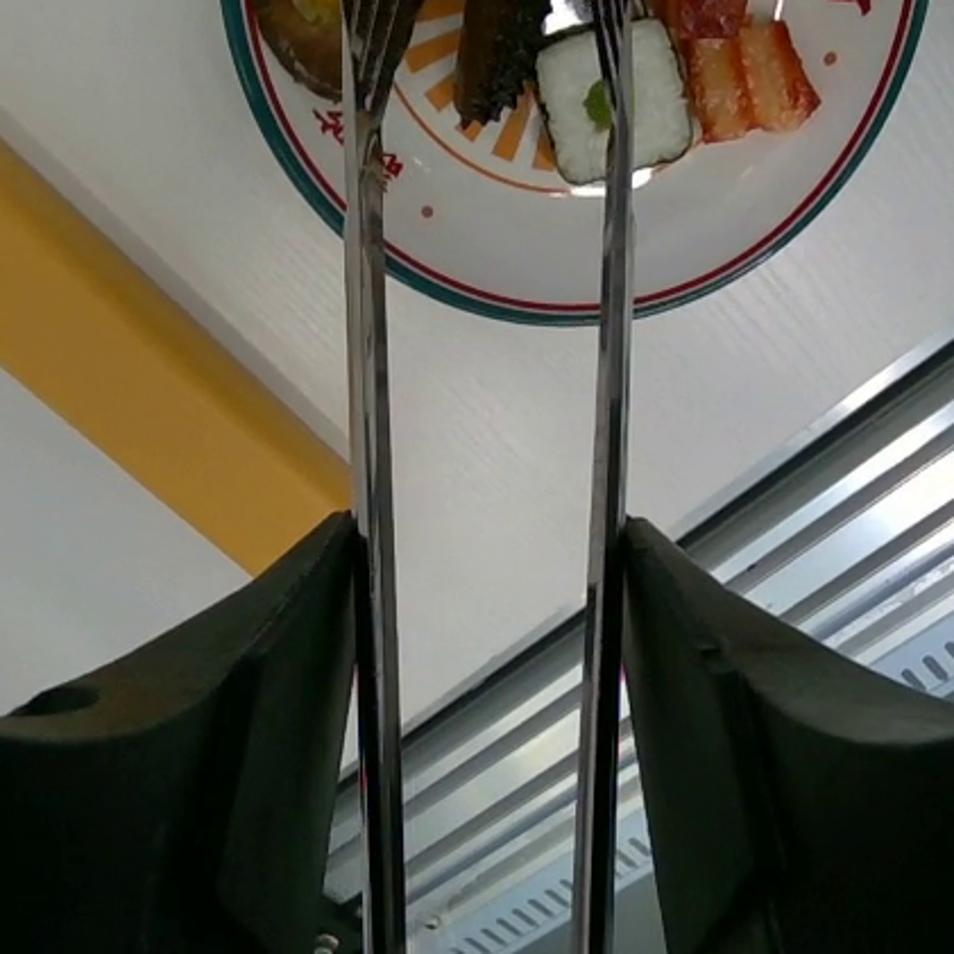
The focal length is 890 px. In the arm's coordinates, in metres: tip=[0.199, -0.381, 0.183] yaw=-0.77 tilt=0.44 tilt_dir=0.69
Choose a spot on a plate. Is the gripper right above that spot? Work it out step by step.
Plate: pixel (495, 239)
Spot straight below the gripper: (475, 285)
Offset right in the picture ≈ 0.007 m
Offset up in the picture ≈ 0.013 m
Picture right, in the arm's axes = (cos(yaw), sin(yaw)) = (cos(-0.77), sin(-0.77)) = (0.718, -0.696)
Picture up, in the arm's axes = (-sin(yaw), cos(yaw)) = (0.696, 0.718)
Move = offset right × picture right + offset up × picture up = 0.007 × (0.718, -0.696) + 0.013 × (0.696, 0.718) = (0.014, 0.004) m
Goal = tip + move = (0.199, -0.381) + (0.014, 0.004) = (0.213, -0.377) m
Distance to move = √(0.014² + 0.004²) = 0.015 m
Lined up (within 0.02 m)? 0.015 < 0.02, so yes
